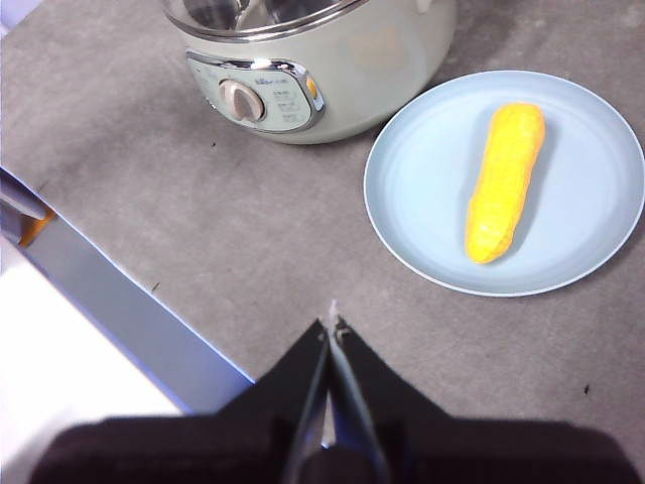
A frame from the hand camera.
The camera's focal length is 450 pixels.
Give the pixel coordinates of the plate. Answer "n/a" if you can't see it. column 422, row 202
